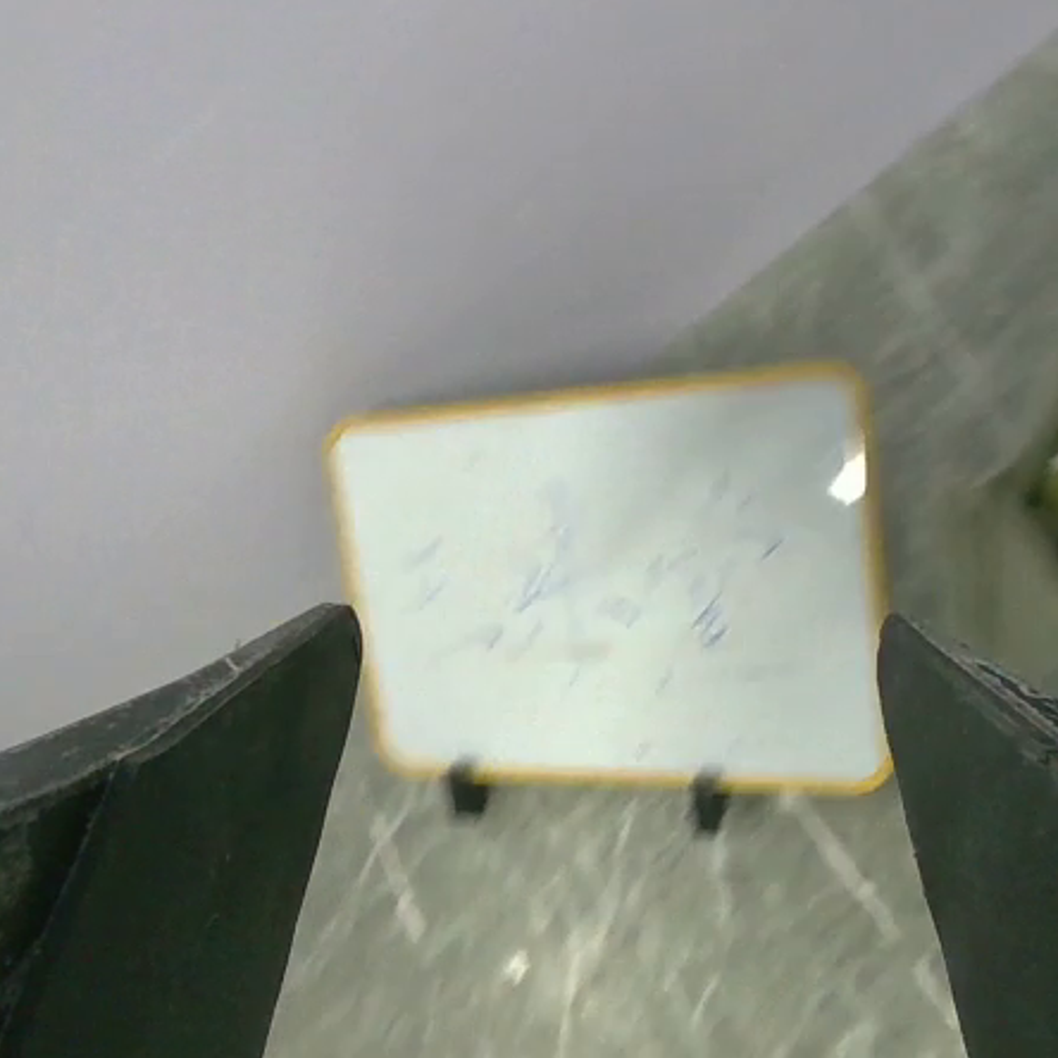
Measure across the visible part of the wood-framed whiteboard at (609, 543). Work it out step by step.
Real size: about 21.0 cm
Opposite edges: (593, 388), (634, 779)
Size in the image = sqrt((634 - 593)^2 + (779 - 388)^2) = 393 px
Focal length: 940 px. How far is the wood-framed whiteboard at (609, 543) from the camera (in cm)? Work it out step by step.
Distance = focal length * real size / size in the image = 940 * 21.0 / 393 = 50.2 cm
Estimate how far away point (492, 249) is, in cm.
51.0
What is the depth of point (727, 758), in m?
0.482
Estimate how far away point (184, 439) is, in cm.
49.1
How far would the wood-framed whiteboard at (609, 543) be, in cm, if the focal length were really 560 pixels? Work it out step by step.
Distance = focal length * real size / size in the image = 560 * 21.0 / 393 = 29.9 cm
